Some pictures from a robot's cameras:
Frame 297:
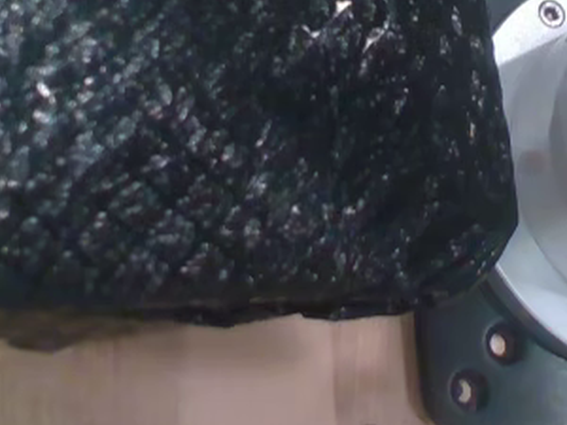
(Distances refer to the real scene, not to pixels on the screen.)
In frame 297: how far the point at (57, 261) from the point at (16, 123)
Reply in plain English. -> The actual distance between the point at (57, 261) and the point at (16, 123) is close to 2.5 centimetres.
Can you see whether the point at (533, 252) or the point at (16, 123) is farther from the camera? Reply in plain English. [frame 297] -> Comparing how far the point at (533, 252) and the point at (16, 123) are from the camera, the farther is the point at (533, 252).
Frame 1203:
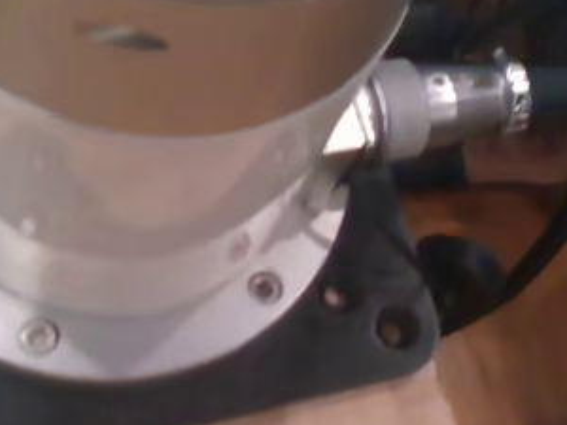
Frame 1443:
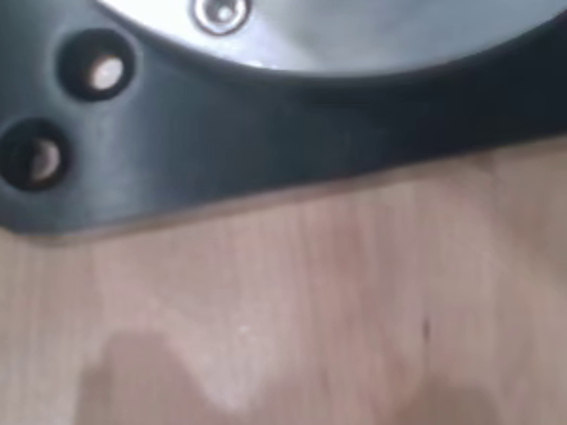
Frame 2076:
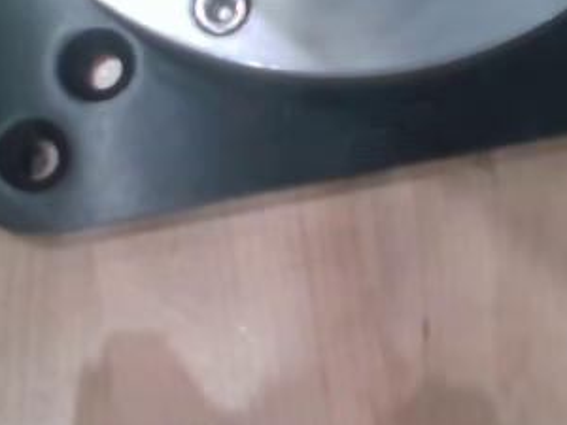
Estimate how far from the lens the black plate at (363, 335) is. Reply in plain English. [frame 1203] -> The estimated depth of the black plate at (363, 335) from the camera is 29.0 centimetres.
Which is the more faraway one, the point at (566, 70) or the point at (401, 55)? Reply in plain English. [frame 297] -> Given the point at (566, 70) and the point at (401, 55), the farther one from the lens is the point at (566, 70).
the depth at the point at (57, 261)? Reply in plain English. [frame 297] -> The point at (57, 261) lies at roughly 20.5 centimetres from the camera.
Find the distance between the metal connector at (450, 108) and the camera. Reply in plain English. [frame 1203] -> Measured from the camera, the metal connector at (450, 108) is 27.8 centimetres away.
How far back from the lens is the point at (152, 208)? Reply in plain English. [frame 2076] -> The range from the camera to the point at (152, 208) is 17.8 centimetres.
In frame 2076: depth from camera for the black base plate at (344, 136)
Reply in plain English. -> The camera's distance to the black base plate at (344, 136) comes out to 17.5 centimetres.
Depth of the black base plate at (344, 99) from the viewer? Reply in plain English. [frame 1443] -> The distance from the camera to the black base plate at (344, 99) is 17.5 centimetres.
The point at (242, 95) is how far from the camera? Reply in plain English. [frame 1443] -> The camera sees the point at (242, 95) at a depth of 17.7 centimetres.
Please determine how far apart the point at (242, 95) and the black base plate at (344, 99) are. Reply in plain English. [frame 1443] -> The distance of the point at (242, 95) from the black base plate at (344, 99) is about 1.6 centimetres.
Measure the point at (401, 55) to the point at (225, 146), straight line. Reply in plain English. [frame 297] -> Between the point at (401, 55) and the point at (225, 146), the distance is 4.3 centimetres.
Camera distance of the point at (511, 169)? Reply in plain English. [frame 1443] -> The camera sees the point at (511, 169) at a depth of 17.6 centimetres.
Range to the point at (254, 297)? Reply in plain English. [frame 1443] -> The camera's distance to the point at (254, 297) comes out to 18.0 centimetres.
